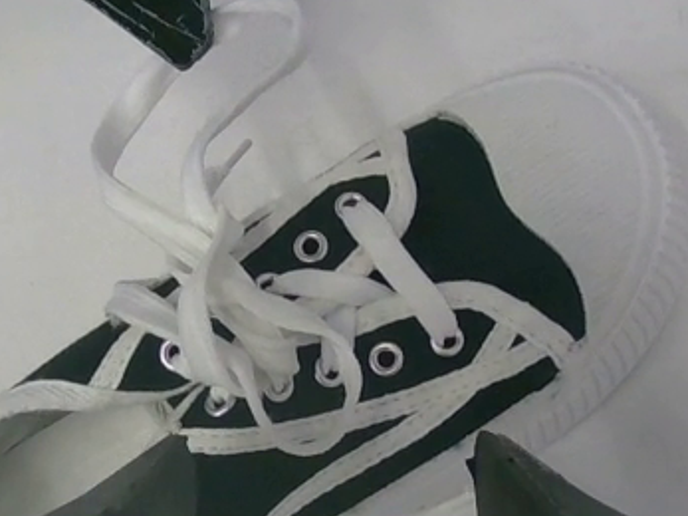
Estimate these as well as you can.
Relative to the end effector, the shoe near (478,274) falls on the right.
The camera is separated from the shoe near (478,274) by 7.8 inches.
